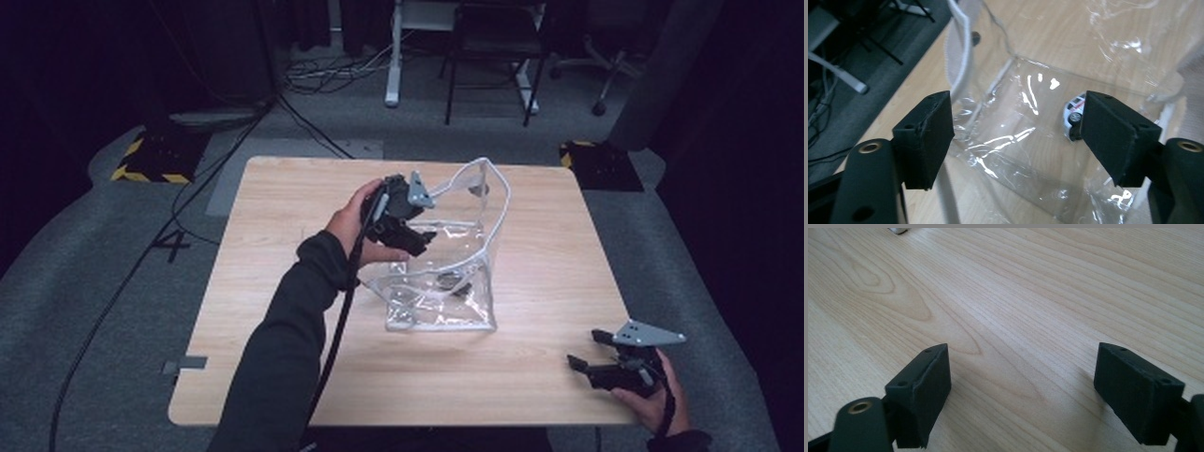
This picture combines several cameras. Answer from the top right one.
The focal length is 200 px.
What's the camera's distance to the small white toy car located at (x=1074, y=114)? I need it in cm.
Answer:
24.6 centimeters
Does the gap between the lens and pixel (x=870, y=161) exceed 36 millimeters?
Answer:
yes
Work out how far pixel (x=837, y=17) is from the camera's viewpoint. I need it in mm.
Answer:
1257 millimeters
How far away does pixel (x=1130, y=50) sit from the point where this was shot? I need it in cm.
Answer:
31.0 centimeters
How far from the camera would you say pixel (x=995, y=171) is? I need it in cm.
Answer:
28.6 centimeters
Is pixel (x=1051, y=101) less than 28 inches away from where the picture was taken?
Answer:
yes
